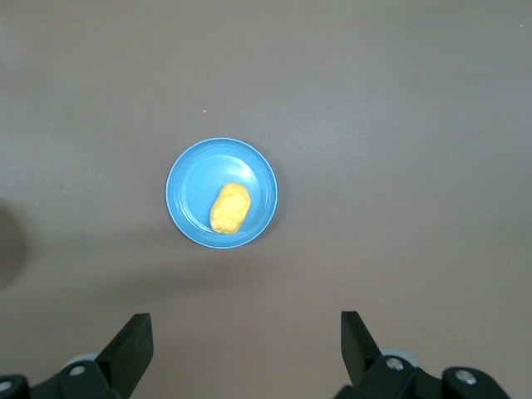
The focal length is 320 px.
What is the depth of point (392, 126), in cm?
59.5
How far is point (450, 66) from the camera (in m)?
0.588
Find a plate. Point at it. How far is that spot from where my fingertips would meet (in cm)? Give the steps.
Where the fingertips would meet: pixel (246, 317), depth ≈ 16.4 cm
Plate: pixel (187, 178), depth ≈ 58.1 cm
Forward = object depth - fingertip depth = 58.1 - 16.4 = 41.7 cm
Right of the fingertips ≈ -13.5 cm
Down from the fingertips ≈ -10.0 cm
Distance = √(forward² + right² + down²) = √(41.7² + (-13.5)² + (-10.0)²) = 45.0 cm
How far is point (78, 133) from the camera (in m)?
0.577
